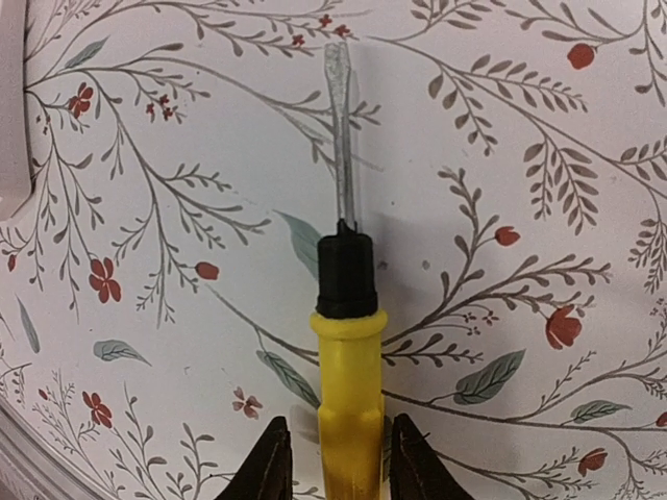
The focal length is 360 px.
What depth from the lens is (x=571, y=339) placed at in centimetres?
8.5

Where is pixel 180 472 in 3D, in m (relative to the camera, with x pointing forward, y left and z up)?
(0.116, 0.063, -0.091)

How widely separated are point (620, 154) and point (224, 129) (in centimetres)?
11.7

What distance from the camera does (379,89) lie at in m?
0.089

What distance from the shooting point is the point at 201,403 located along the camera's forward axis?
109mm

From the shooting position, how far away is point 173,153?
0.103 meters

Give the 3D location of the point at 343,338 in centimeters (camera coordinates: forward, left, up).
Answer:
(8.0, -0.2, -2.1)

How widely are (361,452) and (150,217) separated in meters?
0.097

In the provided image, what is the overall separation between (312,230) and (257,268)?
19 millimetres

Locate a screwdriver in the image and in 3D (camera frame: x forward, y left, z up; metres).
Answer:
(347, 344), at (0.081, -0.003, -0.022)

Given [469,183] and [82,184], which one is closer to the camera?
[469,183]

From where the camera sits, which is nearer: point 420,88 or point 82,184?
point 420,88

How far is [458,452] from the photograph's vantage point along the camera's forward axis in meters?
0.094

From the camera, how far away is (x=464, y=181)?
8.7cm

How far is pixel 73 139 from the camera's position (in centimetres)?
11.2

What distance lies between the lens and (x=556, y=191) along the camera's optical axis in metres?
0.083

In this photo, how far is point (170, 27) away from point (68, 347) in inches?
5.39
